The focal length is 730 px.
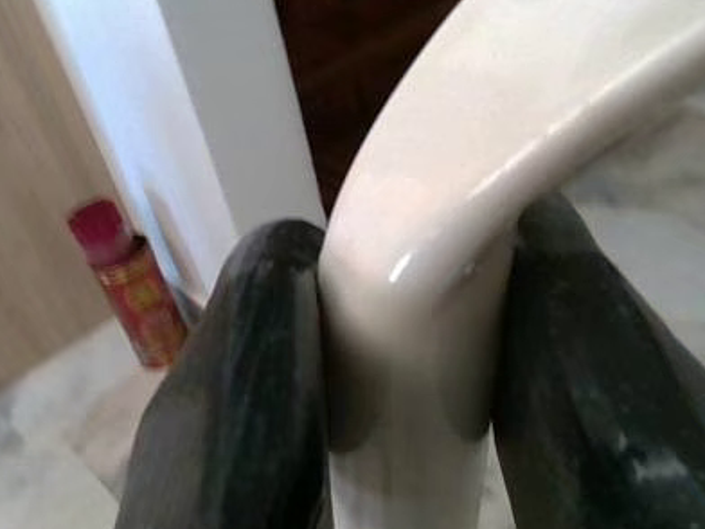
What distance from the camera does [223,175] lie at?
0.93m

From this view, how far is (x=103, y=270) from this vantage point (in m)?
1.13

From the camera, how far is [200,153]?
0.92 metres

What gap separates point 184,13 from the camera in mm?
824

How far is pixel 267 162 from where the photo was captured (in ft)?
3.14

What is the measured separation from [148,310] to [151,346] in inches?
3.10

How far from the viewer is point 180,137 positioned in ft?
3.08

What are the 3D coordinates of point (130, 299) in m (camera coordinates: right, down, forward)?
(-0.361, 0.056, 1.162)

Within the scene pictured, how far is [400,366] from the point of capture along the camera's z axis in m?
0.07

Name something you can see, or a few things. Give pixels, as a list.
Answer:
- dustpan handle [515,103]

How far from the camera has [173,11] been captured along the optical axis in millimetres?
816

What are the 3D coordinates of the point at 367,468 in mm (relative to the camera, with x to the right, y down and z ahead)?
(2, 24, 87)

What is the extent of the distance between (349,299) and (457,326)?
0.01m

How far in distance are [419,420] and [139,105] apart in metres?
0.98
